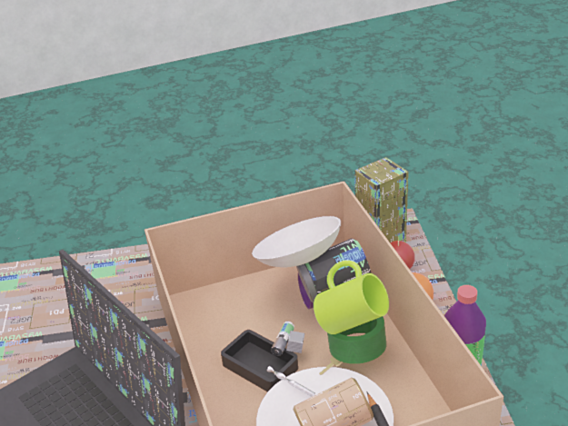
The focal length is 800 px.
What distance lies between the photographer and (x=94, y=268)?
1.688 metres

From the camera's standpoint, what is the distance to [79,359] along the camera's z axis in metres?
1.458

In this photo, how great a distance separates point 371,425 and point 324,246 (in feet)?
1.020

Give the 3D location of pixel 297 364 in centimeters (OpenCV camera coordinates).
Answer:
(2.4, 26.6, 140.5)

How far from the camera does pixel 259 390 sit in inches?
54.34

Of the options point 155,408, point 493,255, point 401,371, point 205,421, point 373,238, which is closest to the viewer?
point 205,421

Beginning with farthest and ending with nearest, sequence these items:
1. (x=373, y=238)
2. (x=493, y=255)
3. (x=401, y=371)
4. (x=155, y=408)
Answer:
(x=493, y=255) > (x=373, y=238) > (x=401, y=371) > (x=155, y=408)

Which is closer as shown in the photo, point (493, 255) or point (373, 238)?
point (373, 238)

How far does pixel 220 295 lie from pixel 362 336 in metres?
0.359

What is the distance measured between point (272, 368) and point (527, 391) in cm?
123.5

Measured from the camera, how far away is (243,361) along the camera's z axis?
4.707ft

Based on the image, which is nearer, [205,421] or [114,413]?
[205,421]

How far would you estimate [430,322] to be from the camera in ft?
4.300

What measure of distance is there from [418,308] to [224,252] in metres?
0.427

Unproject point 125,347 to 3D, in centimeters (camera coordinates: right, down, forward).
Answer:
(-25.2, 21.5, 128.7)

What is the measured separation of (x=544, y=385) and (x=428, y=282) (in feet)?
3.598

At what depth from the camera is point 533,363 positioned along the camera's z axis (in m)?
2.451

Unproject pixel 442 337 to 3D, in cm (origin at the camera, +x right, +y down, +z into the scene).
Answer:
(25.3, 20.0, 127.6)

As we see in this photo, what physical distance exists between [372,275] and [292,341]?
194 mm

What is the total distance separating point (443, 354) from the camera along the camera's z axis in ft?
4.219

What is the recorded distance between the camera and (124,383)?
53.22 inches

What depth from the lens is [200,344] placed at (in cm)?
148.0

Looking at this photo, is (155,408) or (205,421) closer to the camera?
(205,421)
